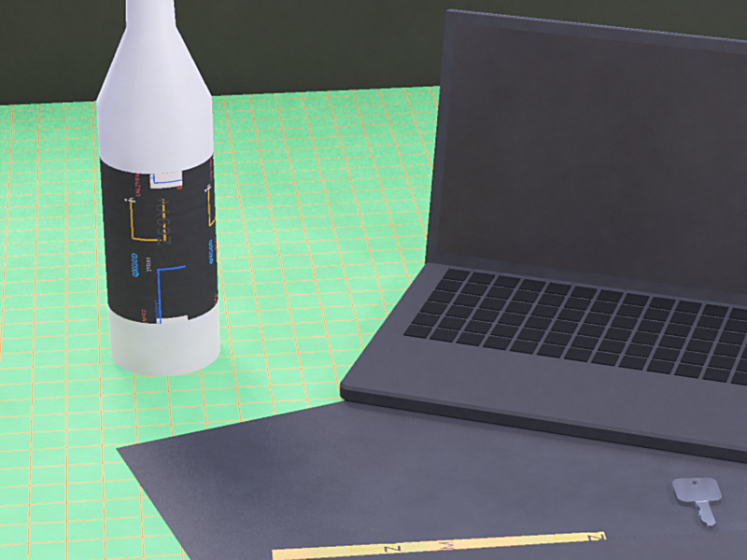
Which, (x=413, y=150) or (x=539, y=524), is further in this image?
(x=413, y=150)

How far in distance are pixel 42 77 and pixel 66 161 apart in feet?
0.44

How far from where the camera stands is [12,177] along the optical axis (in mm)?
1942

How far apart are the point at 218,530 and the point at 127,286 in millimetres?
226

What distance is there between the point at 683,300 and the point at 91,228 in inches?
18.29

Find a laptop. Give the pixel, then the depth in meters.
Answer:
[580, 240], 1.730 meters

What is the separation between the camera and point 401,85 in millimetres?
2119

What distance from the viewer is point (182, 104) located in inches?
61.42

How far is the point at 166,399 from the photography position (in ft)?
5.27

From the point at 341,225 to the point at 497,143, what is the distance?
6.91 inches

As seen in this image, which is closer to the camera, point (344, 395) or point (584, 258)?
point (344, 395)

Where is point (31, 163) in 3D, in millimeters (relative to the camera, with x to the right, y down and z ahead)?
(-280, -95, 1968)

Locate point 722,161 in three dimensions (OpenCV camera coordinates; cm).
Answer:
(24.5, -8.4, 169.0)

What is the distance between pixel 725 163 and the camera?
5.543ft

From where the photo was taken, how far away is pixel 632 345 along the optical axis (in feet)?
5.40

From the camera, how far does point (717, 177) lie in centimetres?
169.3

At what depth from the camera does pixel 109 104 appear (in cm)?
156.5

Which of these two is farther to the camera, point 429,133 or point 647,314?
point 429,133
